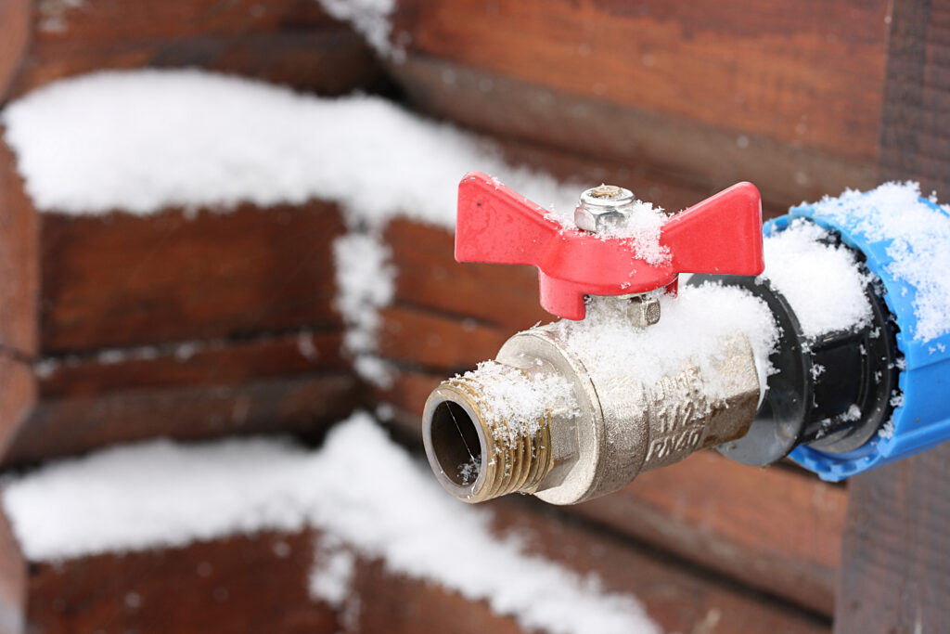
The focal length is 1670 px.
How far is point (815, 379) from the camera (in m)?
0.30
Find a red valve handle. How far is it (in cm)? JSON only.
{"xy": [603, 258], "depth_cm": 28.4}
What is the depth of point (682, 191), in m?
0.45
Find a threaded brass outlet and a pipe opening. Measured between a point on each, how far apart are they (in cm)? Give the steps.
Threaded brass outlet: pixel (481, 445), depth ≈ 27.9 cm
Pipe opening: pixel (456, 443), depth ≈ 30.0 cm
Gap across the image ≈ 0.5 cm
Depth gap = 30.0 - 27.9 = 2.1 cm
Straight-line distance = √(gap across the image² + depth gap²) = √(0.5² + 2.1²) = 2.2 cm
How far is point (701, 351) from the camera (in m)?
0.30
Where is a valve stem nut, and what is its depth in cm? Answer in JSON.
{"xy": [603, 208], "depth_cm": 28.7}
